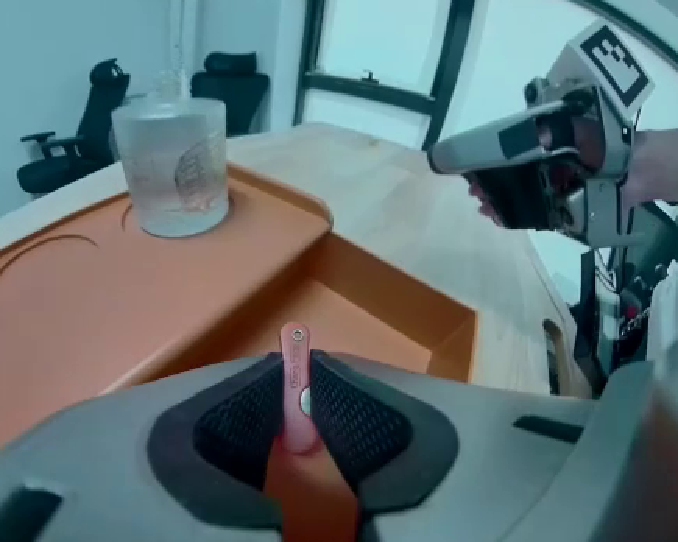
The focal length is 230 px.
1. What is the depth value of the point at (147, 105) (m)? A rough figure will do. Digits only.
0.07
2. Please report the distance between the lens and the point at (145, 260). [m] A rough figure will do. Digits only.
0.10
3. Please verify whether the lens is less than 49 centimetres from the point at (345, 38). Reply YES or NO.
NO
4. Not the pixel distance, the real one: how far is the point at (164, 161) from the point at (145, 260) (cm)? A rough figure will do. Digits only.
6
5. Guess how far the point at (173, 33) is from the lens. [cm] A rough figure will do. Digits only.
81
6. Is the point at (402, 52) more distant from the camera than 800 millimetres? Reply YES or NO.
YES
